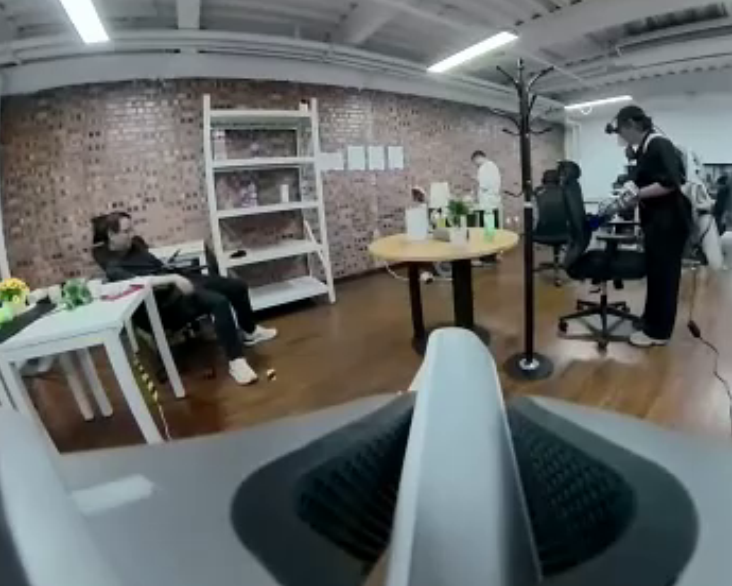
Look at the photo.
the spot at pixel (395, 257) depth from viewpoint (cm):
175
distance from camera to the spot at pixel (361, 162) (cm):
384
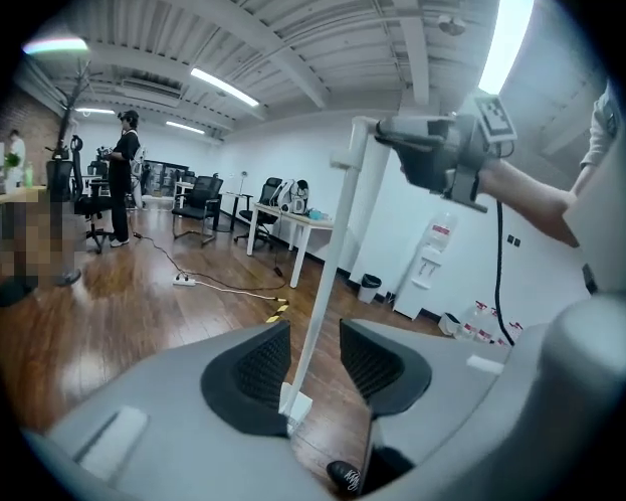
the spot at pixel (322, 383) depth from viewpoint (cm):
72
distance from camera to the spot at pixel (326, 160) (cm):
229
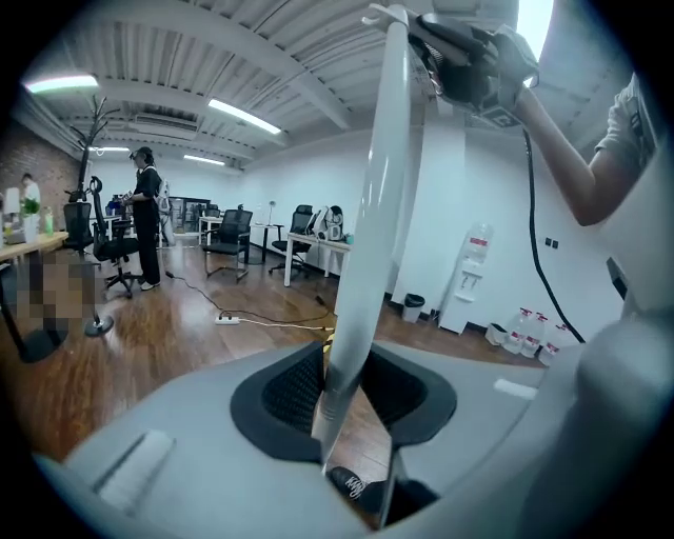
the spot at pixel (310, 163) depth from viewpoint (cm):
291
distance from camera to the spot at pixel (452, 221) (cm):
158
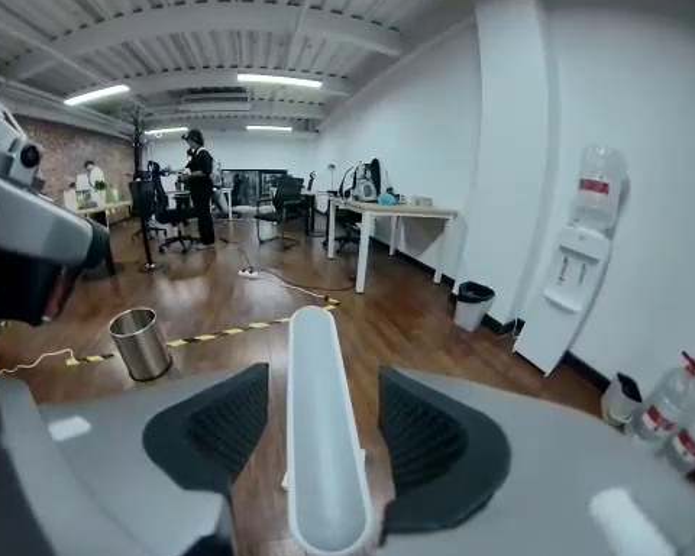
the spot at pixel (397, 131) depth from viewpoint (cm):
252
distance from camera to the spot at pixel (439, 180) (cm):
210
